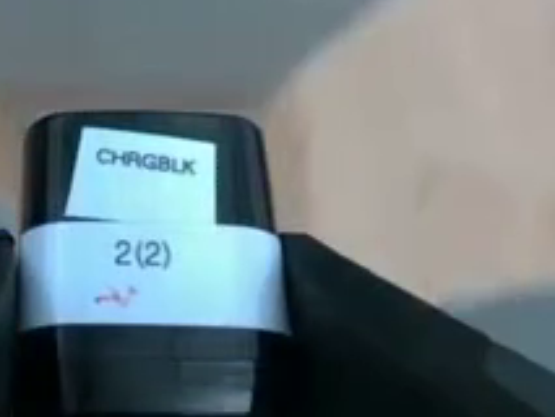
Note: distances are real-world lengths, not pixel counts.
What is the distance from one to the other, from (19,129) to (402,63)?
6.69 inches

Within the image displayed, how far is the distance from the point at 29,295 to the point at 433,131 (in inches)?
11.22

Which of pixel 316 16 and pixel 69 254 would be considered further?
pixel 316 16

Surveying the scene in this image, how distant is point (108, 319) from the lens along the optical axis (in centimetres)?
9.3

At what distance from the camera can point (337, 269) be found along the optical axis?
0.096 meters

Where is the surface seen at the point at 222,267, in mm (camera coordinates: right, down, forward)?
(-7, 7, 98)

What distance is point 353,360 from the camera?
0.271 feet

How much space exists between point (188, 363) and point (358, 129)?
0.259 m

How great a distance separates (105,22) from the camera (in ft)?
0.815

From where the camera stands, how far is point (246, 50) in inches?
11.31

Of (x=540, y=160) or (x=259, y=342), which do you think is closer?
(x=259, y=342)

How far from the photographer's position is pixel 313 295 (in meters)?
0.090

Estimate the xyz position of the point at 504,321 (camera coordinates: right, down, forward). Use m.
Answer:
(0.060, 0.030, 0.260)

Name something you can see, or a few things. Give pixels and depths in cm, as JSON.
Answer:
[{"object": "white label", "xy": [152, 264], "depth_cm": 9.7}]

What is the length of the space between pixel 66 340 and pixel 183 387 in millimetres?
13

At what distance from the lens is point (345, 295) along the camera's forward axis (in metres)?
0.089

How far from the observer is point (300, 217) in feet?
1.030

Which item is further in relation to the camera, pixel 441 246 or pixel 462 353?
pixel 441 246
